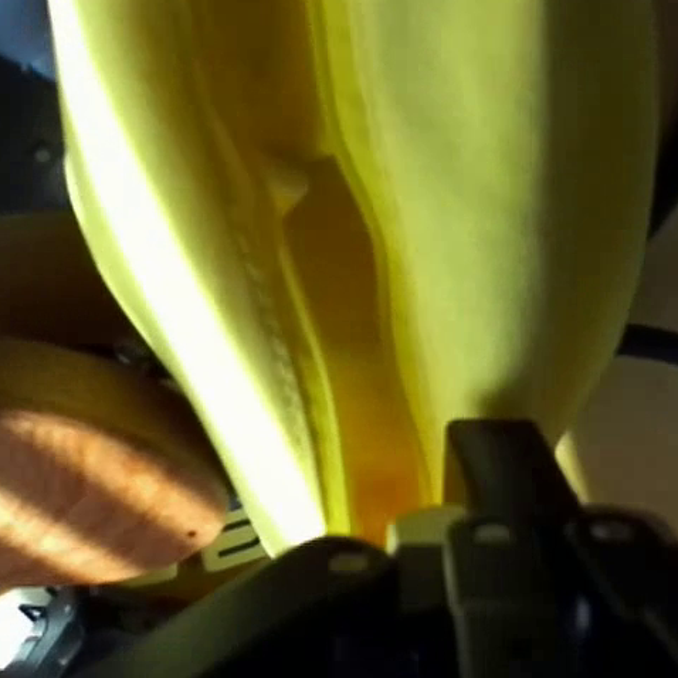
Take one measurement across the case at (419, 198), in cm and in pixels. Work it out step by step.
Physical span ≈ 8.9 cm
Endpoints: (71, 198), (651, 198)
Span in the image = 651 − 71 = 580 px
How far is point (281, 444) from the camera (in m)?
0.154
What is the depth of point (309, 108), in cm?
14.4
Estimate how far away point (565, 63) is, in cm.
14.2
